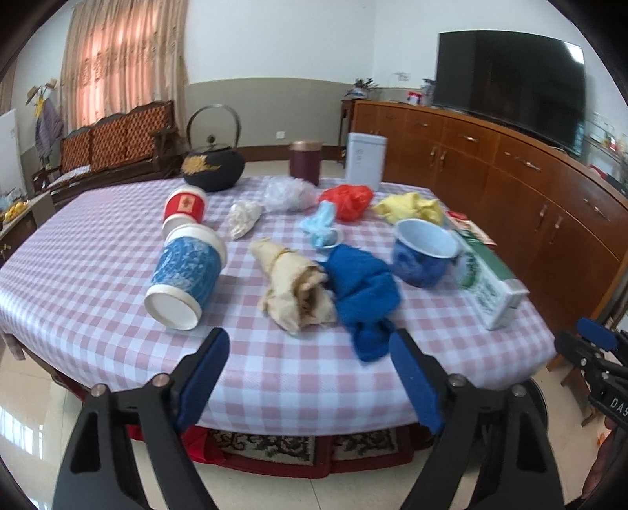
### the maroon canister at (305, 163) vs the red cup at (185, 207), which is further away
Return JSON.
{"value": "maroon canister"}

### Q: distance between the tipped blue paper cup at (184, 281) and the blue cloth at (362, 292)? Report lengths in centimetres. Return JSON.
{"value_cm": 14.4}

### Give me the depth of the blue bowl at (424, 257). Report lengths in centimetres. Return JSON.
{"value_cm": 22.7}

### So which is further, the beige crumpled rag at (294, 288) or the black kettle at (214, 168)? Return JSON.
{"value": "black kettle"}

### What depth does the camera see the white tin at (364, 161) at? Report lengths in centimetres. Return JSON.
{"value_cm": 47.0}

